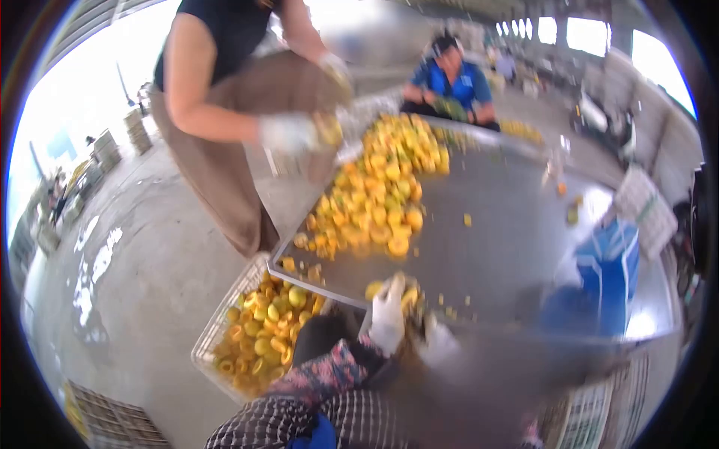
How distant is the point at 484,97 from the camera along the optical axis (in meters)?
1.177

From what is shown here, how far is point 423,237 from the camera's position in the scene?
2.264 feet

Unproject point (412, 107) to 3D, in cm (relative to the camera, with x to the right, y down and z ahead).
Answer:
(32.2, -67.7, 123.0)

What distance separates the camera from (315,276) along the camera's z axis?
625 mm

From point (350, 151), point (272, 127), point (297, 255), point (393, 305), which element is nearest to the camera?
point (393, 305)

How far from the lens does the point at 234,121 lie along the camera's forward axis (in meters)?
0.490

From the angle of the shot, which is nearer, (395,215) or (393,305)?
(393,305)

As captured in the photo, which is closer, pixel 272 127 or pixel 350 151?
pixel 272 127

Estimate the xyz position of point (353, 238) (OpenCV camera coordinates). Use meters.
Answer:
(-0.016, 0.052, 0.692)

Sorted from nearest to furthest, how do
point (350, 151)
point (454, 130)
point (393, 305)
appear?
point (393, 305)
point (350, 151)
point (454, 130)

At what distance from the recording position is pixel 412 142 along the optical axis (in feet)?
3.074

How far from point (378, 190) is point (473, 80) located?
43.98 inches

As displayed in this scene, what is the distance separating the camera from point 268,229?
1.004 metres

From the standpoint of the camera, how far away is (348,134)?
5.901 ft

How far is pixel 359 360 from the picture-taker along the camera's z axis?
346mm

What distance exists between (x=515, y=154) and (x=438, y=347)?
1.201m

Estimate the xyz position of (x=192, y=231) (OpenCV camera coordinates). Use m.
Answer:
(-1.127, 0.075, 1.264)

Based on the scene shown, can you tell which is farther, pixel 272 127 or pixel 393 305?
pixel 272 127

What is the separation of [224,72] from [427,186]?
0.820 meters

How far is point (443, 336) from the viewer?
365mm

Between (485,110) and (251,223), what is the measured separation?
4.813 ft

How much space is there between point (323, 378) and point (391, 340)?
13.3 cm

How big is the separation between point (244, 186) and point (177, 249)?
1.013 meters
